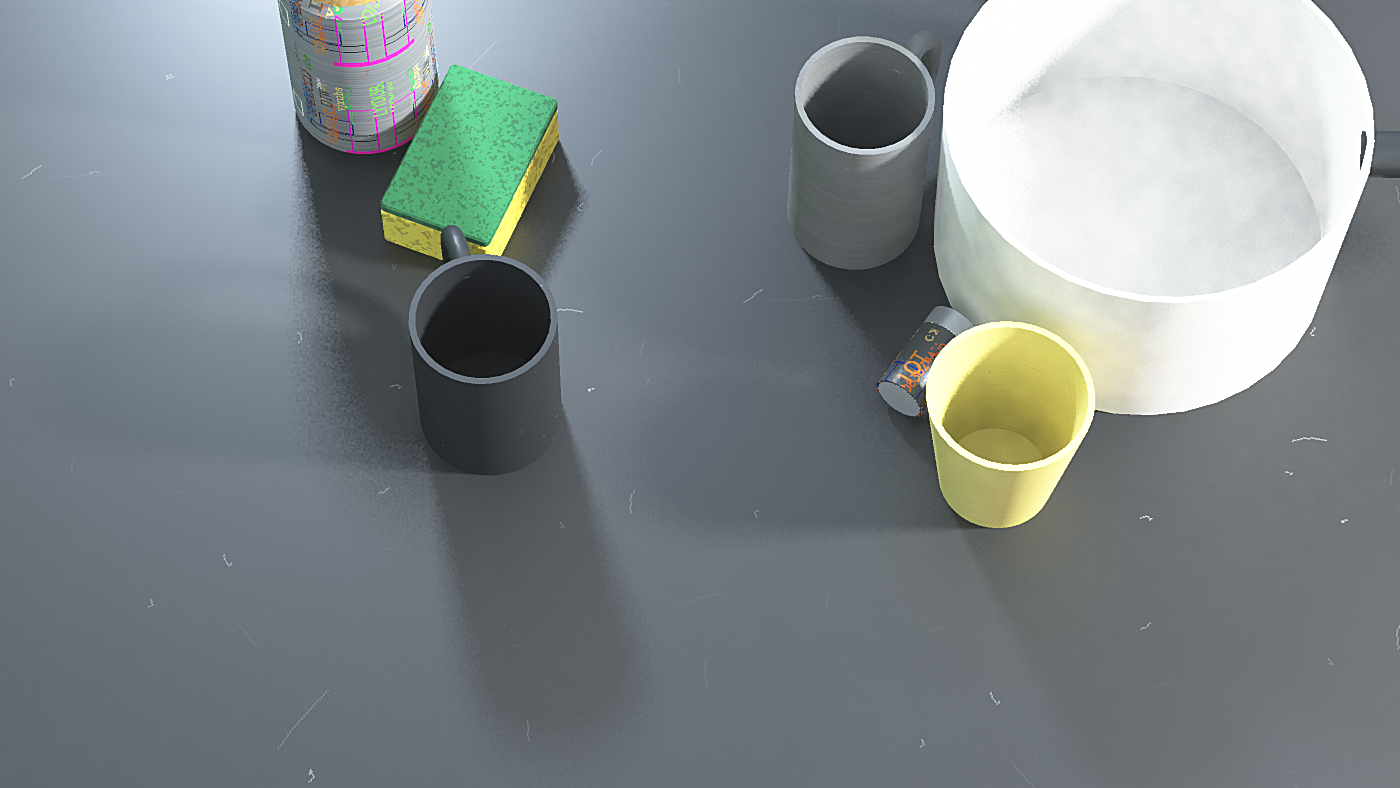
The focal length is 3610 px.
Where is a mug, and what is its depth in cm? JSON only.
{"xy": [485, 339], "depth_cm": 172.9}
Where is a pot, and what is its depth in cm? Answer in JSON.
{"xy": [1153, 184], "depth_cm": 178.9}
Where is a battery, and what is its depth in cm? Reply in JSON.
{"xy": [919, 361], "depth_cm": 171.6}
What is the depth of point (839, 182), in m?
1.700
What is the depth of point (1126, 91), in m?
1.815
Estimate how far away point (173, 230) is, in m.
1.775
